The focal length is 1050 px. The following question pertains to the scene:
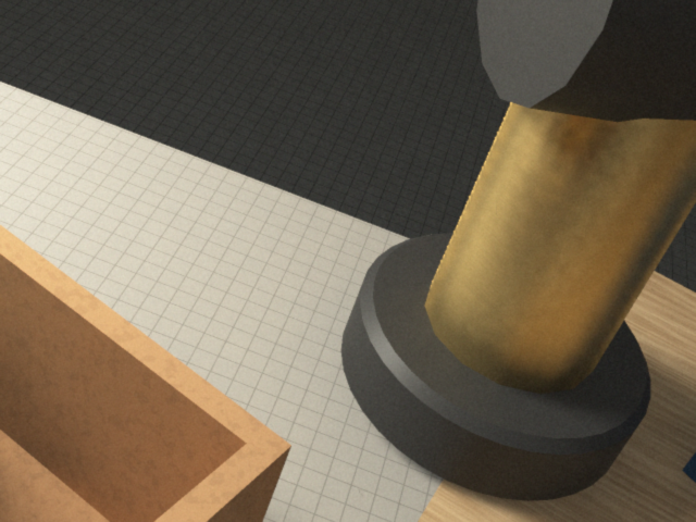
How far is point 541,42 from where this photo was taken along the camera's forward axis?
307 millimetres

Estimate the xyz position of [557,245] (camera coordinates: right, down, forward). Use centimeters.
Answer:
(6.9, -0.5, 34.9)

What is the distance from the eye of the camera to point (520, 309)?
1.204ft

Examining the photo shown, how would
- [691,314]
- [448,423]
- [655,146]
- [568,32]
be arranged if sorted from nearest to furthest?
[568,32], [655,146], [448,423], [691,314]

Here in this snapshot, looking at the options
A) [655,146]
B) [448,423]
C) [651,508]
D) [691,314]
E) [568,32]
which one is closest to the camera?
[568,32]

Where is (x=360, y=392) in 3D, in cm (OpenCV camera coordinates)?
(0.5, 5.0, 40.0)

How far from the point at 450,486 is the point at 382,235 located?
147mm

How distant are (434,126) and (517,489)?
1829 millimetres

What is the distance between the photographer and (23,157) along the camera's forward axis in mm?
467

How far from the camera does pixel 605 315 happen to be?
0.370 metres

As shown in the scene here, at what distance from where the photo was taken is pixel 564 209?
1.119ft

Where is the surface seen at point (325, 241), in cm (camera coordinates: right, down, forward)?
(-1.0, -0.9, 48.2)

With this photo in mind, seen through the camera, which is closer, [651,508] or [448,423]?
[448,423]

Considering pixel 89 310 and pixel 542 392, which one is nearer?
pixel 89 310

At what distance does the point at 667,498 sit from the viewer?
0.417m

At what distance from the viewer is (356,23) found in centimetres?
244.0

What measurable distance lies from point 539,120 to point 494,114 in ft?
6.518

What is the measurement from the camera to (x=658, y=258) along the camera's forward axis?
0.367 meters

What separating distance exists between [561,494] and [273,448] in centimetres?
15.5

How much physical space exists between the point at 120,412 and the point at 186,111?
1.696 m

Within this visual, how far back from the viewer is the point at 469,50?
250.0 cm

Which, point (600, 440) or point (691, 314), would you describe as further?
point (691, 314)

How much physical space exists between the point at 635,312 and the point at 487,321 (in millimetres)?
160
